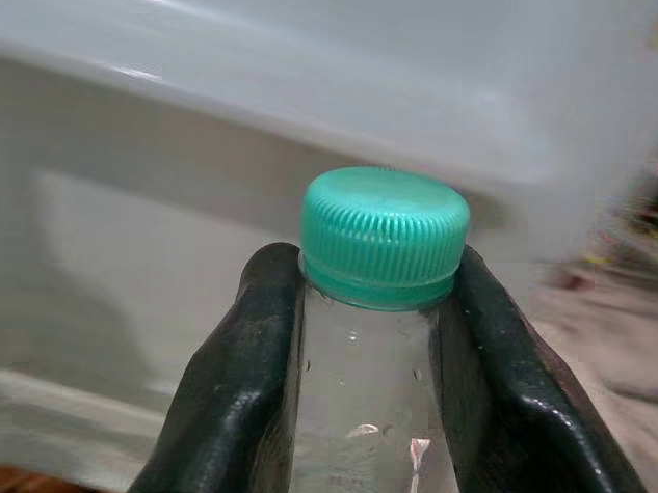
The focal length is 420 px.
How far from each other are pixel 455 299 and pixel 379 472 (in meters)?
0.057

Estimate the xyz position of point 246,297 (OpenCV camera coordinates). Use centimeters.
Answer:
(-1.4, 0.9, 7.1)

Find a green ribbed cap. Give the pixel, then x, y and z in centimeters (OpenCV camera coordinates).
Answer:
(383, 235), at (0.9, -0.2, 6.7)

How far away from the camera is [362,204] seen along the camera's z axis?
7.0cm

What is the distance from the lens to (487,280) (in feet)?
0.254

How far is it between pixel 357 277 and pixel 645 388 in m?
1.080

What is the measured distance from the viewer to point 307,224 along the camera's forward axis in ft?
0.252

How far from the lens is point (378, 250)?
0.068 meters

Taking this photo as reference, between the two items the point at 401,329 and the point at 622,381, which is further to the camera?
the point at 622,381

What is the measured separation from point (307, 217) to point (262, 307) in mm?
19

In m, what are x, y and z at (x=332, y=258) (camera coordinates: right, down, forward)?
(0.001, 0.002, 0.071)

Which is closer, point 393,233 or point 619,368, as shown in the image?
point 393,233

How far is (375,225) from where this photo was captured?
0.067 m

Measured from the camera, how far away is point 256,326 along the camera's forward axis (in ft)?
0.209

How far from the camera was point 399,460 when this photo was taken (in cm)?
10.3

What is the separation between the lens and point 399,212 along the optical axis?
0.069 metres

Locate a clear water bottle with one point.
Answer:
(374, 381)

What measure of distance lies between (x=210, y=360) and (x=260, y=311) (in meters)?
0.010
